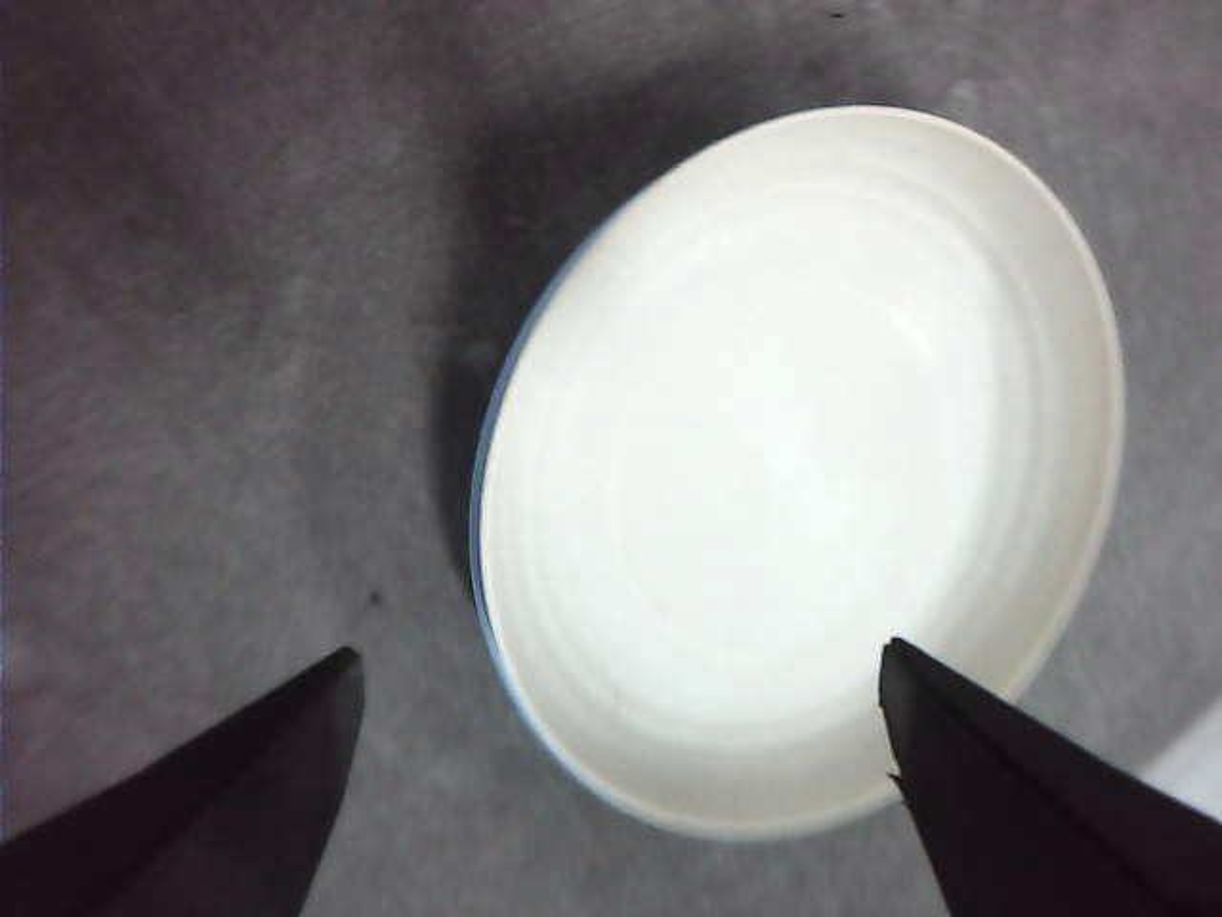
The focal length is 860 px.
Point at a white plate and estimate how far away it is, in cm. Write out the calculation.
Pixel: (802, 459)
Edges: (518, 706), (1079, 231)
Size in the image = sqrt((1079 - 518)**2 + (706 - 231)**2) = 735 px
True size ~ 21.0 cm
Depth = focal length * true size / size in the image = 860 * 21.0 / 735 = 24.6 cm
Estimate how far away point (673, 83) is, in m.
0.23
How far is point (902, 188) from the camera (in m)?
0.25
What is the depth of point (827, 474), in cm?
26.6
